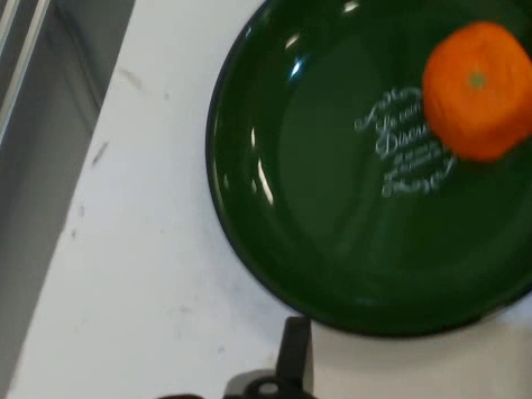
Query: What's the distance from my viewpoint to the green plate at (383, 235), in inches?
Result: The green plate at (383, 235) sits about 15.4 inches away.
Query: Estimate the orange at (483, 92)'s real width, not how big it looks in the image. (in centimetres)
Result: It's about 6.1 centimetres across.
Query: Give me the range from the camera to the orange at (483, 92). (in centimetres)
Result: Approximately 34.0 centimetres.
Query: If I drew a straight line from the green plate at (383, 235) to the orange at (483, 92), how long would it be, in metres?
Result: Somewhere around 0.100 metres.
